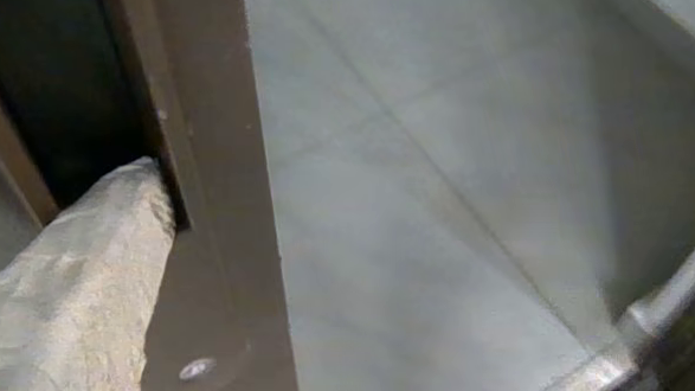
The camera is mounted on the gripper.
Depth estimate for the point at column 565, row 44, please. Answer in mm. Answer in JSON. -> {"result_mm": 1655}
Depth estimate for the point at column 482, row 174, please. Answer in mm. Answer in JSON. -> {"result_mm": 1468}
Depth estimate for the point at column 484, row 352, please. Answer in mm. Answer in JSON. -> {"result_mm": 1289}
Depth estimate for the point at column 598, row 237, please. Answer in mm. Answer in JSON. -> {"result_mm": 1412}
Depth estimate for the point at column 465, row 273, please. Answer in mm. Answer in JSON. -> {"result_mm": 1362}
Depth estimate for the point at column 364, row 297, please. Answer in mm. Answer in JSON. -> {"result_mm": 1324}
